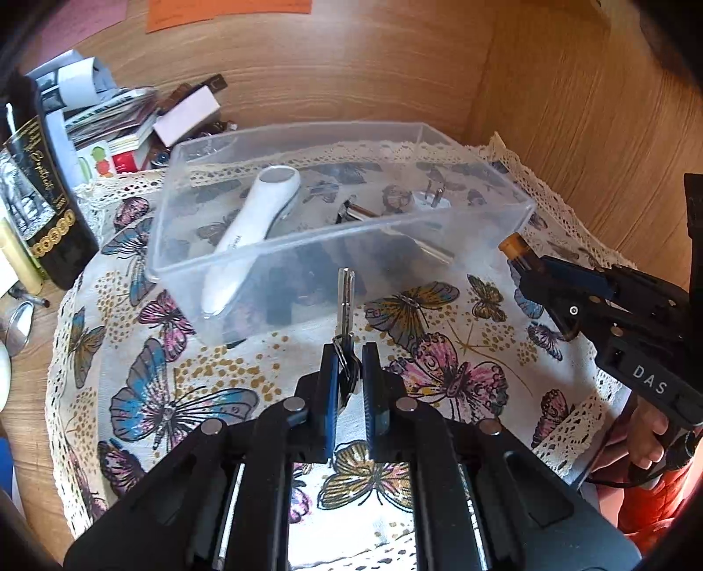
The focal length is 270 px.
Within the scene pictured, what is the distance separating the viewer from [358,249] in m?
0.13

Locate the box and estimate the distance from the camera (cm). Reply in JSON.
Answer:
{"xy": [337, 256], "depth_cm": 12.6}

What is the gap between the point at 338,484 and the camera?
0.11 meters

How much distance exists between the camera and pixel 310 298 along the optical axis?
0.15m

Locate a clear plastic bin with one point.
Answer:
(246,264)

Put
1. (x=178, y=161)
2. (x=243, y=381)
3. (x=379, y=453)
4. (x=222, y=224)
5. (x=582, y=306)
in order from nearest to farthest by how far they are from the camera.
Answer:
(x=379, y=453), (x=582, y=306), (x=243, y=381), (x=178, y=161), (x=222, y=224)

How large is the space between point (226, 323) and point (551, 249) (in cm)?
32.1

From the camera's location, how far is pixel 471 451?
0.06m

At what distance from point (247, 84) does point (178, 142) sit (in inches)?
4.78

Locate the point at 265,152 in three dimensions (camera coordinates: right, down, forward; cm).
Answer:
(-8.4, -12.7, 22.9)

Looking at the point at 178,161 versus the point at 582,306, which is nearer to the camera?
the point at 582,306

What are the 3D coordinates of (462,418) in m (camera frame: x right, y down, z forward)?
(0.065, 0.080, 0.135)

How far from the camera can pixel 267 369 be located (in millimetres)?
142

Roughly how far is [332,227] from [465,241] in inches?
4.13

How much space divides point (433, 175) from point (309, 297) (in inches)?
8.34

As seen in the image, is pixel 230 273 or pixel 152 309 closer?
pixel 230 273

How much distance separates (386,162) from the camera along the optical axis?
0.31 meters

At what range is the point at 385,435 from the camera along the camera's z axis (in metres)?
0.07

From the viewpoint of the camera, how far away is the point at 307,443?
0.221 feet
